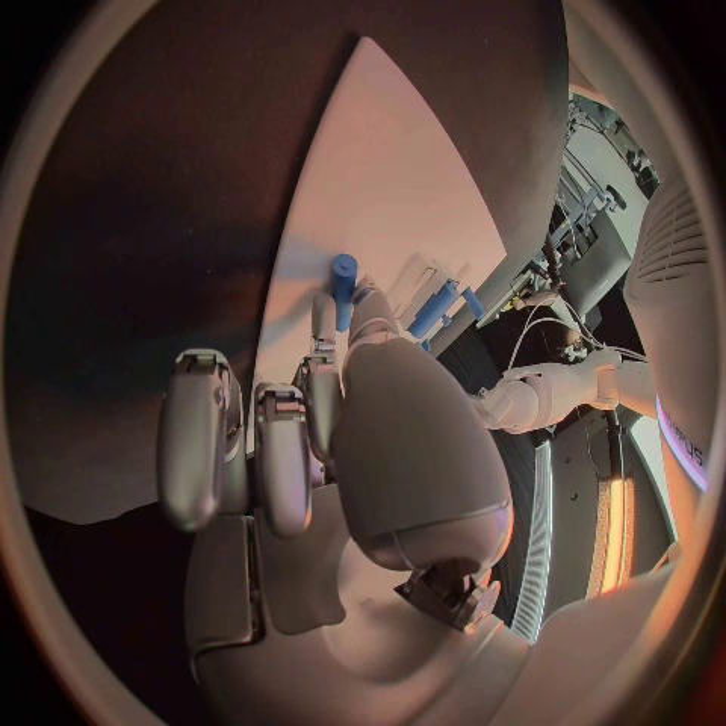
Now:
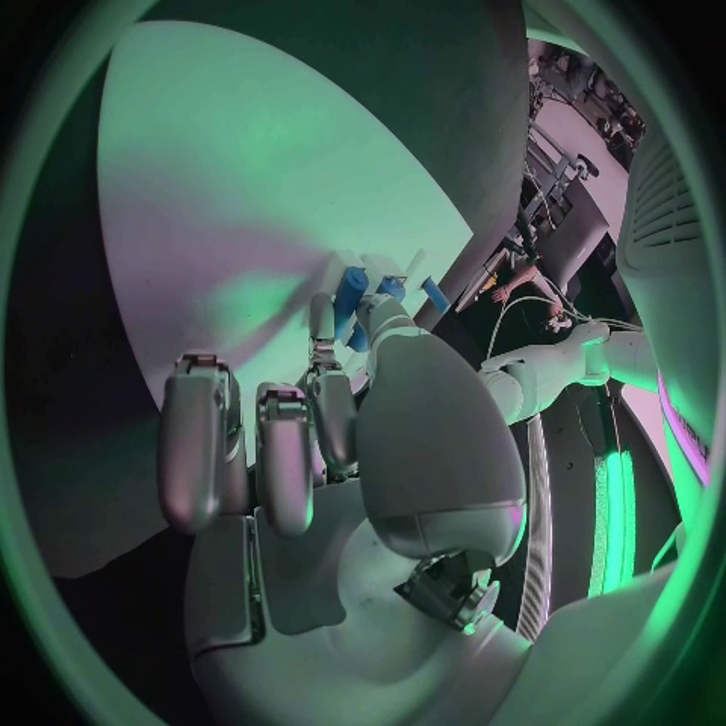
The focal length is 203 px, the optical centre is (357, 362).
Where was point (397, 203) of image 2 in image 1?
[462, 224]
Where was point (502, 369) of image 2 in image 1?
[522, 380]
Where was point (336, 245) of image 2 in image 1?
[421, 248]
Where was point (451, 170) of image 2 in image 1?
[500, 203]
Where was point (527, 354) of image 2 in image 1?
[545, 370]
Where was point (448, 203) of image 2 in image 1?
[493, 227]
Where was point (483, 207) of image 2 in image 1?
[517, 232]
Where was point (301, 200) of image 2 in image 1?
[414, 212]
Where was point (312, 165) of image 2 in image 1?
[426, 191]
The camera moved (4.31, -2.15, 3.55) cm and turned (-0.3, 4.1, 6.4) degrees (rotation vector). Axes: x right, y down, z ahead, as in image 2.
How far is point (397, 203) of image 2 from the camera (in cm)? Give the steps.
Same point in image 1: (462, 224)
Lens distortion: too large to triangulate
Estimated depth ≈ 11.7 cm
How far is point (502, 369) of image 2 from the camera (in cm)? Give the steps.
Same point in image 1: (522, 380)
Lens distortion: too large to triangulate
Estimated depth ≈ 32.0 cm
